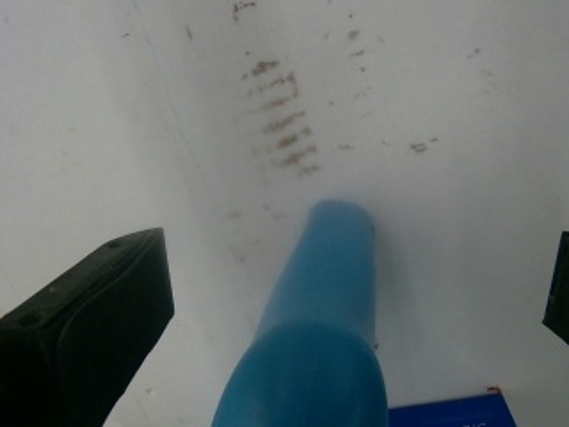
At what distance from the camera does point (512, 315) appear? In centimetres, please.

Around 24.8 centimetres

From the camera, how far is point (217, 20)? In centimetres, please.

Around 22.6 centimetres

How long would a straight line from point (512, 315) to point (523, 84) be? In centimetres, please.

Around 15.0 centimetres

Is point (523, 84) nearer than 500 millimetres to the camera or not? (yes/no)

Yes

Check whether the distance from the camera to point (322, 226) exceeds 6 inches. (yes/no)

Yes

